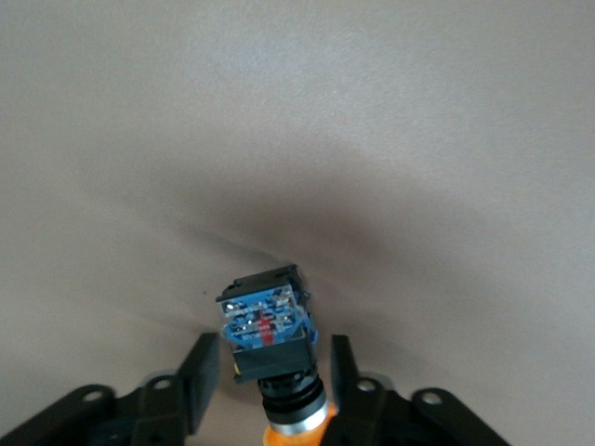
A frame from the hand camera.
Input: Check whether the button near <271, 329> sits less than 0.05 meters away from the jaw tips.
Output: Yes.
